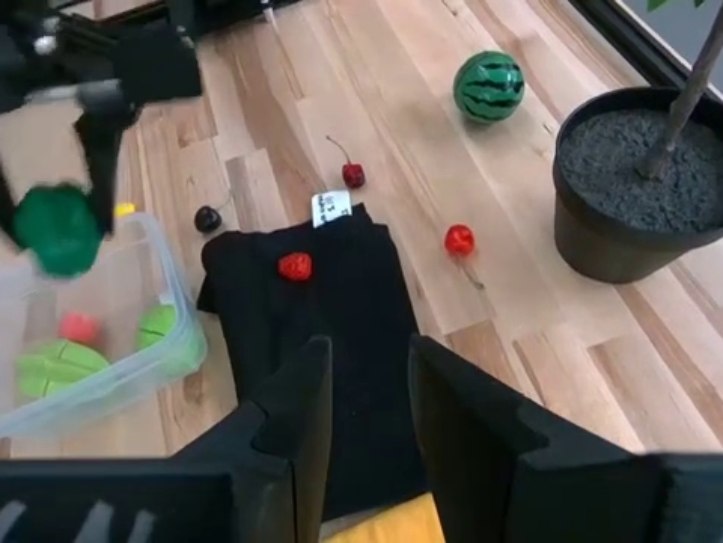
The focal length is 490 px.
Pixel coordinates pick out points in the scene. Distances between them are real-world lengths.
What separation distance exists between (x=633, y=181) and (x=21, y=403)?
1.531 feet

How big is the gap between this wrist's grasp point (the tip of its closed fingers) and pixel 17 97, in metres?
0.204

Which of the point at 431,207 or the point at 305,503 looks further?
the point at 431,207

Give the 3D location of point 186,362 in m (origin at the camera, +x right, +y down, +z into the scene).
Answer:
(-0.133, 0.069, 0.362)

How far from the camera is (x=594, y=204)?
11.91 inches

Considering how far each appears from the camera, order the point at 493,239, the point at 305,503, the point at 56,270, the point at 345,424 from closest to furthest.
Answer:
the point at 305,503 → the point at 56,270 → the point at 345,424 → the point at 493,239

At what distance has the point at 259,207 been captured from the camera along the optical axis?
456mm

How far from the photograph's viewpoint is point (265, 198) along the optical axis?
0.462 metres

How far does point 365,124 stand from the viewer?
1.618ft

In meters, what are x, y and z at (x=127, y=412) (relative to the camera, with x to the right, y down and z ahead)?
(-0.185, 0.111, 0.372)

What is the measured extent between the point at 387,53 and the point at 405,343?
0.342 meters

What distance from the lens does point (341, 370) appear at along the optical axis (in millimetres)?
356

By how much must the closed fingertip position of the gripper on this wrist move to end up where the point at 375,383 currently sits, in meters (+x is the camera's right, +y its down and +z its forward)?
(0.006, 0.062, 0.241)

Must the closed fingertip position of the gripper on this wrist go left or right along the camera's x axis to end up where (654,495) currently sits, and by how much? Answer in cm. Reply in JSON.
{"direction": "right", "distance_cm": 1.8}

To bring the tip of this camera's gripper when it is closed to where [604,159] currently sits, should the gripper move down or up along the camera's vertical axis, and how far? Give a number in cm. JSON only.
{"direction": "up", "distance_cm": 9.4}

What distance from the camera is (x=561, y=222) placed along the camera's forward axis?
370mm

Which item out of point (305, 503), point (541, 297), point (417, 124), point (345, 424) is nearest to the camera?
point (305, 503)

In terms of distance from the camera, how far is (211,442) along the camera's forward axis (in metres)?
0.060

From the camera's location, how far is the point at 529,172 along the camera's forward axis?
1.451 ft

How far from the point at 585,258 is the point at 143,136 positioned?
0.456 metres

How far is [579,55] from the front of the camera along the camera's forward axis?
50.5cm

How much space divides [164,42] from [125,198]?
0.297 m

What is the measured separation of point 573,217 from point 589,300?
78 millimetres

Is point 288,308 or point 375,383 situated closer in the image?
point 375,383

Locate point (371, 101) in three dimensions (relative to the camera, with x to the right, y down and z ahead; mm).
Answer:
(9, -176, 507)

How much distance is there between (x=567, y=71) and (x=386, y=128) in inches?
7.43
